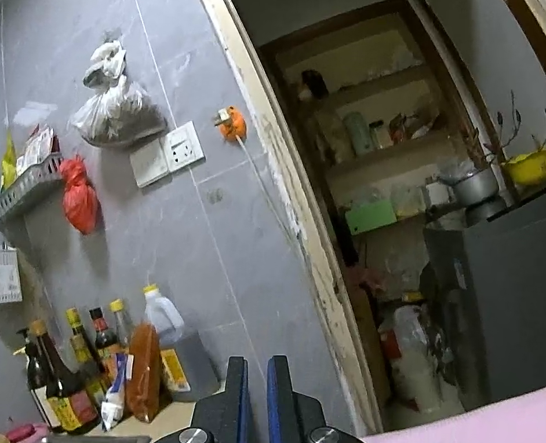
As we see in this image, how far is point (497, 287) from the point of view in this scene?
0.876 meters

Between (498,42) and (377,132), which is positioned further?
(377,132)

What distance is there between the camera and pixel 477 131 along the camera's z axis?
1598mm

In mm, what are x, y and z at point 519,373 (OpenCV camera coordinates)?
(793, 438, 854)

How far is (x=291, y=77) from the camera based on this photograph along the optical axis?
1.993 metres

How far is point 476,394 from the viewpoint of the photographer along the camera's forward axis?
1.050m

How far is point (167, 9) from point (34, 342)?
849mm

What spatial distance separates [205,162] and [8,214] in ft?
1.939

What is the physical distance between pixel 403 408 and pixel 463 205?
39.37 inches

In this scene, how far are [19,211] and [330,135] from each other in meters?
1.567

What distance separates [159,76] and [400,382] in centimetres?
154.2

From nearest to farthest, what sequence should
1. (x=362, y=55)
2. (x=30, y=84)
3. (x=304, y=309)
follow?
(x=304, y=309)
(x=30, y=84)
(x=362, y=55)

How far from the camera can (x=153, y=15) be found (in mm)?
737

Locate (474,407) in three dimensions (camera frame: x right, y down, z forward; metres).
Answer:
(0.815, 0.689, 1.096)

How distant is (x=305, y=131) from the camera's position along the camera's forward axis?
1930 millimetres

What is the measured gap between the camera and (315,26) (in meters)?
1.833

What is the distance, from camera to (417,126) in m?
1.813

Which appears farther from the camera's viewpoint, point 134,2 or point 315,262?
point 134,2

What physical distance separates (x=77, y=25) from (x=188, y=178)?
629mm

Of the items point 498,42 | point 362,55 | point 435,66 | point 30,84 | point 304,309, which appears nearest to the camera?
point 304,309

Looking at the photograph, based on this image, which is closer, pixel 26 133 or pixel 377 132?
pixel 26 133

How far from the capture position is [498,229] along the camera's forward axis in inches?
34.63

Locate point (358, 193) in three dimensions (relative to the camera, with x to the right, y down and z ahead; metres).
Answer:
(0.470, -0.160, 1.930)
